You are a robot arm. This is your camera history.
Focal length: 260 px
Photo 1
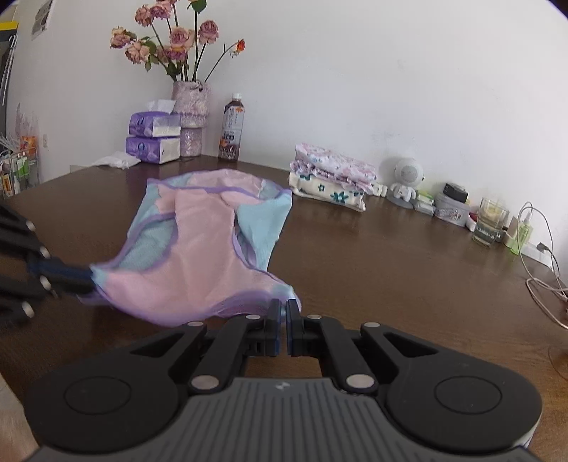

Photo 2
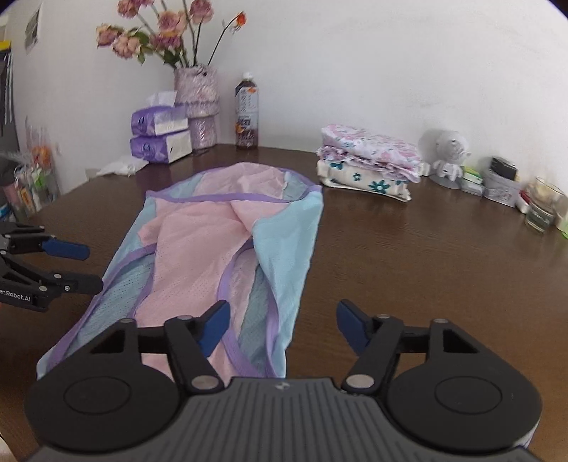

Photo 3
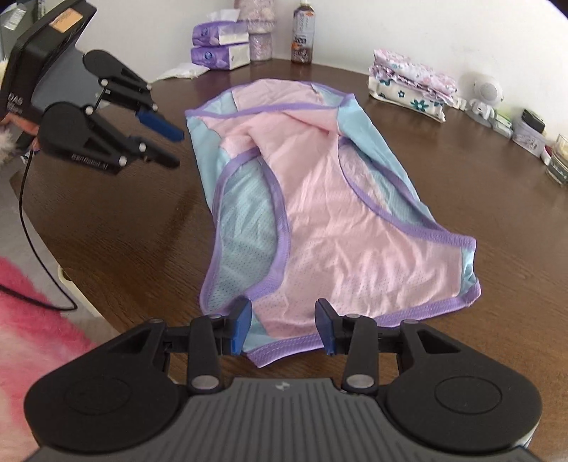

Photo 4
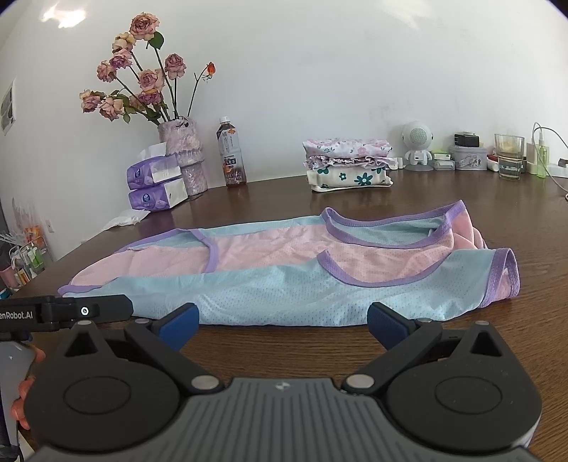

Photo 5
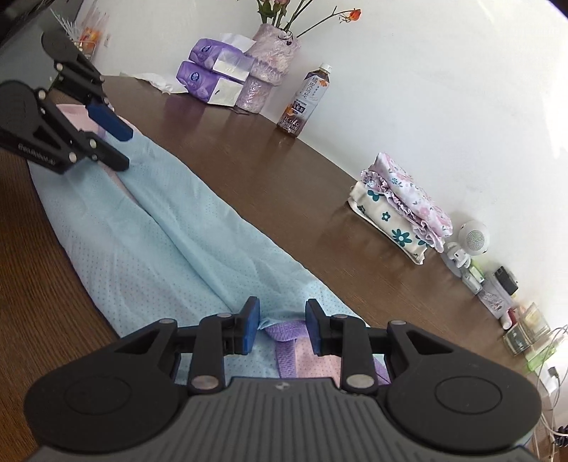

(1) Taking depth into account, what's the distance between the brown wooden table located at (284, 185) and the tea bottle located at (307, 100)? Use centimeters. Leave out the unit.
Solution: 34.4
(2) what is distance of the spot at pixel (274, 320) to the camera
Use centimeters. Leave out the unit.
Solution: 15.6
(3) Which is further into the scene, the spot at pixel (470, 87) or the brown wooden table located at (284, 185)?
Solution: spot at pixel (470, 87)
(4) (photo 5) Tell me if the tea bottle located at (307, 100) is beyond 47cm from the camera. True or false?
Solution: True.
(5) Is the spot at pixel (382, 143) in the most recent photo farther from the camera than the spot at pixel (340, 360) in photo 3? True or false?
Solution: True.
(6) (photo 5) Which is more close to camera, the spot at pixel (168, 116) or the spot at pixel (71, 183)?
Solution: spot at pixel (71, 183)
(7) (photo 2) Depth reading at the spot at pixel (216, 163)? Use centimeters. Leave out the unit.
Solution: 58.7
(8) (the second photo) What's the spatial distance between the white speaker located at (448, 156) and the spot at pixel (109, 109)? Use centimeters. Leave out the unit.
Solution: 127.1
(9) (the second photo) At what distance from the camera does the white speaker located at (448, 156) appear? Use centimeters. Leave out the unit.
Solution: 50.7
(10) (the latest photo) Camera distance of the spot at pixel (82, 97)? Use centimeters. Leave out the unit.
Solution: 15.1
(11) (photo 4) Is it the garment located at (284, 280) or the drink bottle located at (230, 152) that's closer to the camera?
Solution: garment
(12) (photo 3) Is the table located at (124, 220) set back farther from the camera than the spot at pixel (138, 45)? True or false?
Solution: False.
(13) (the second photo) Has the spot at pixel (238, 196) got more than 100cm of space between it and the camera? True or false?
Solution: False.
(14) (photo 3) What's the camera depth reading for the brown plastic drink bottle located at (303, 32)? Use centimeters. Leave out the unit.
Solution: 57.2
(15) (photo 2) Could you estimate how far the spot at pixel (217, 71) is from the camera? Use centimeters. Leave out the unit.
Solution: 65.2
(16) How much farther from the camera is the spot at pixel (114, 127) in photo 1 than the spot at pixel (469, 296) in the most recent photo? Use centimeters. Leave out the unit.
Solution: 46.4
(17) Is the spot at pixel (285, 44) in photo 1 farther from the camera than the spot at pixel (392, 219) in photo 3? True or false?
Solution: True.
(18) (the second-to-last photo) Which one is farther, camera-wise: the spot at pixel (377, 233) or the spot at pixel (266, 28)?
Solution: spot at pixel (266, 28)
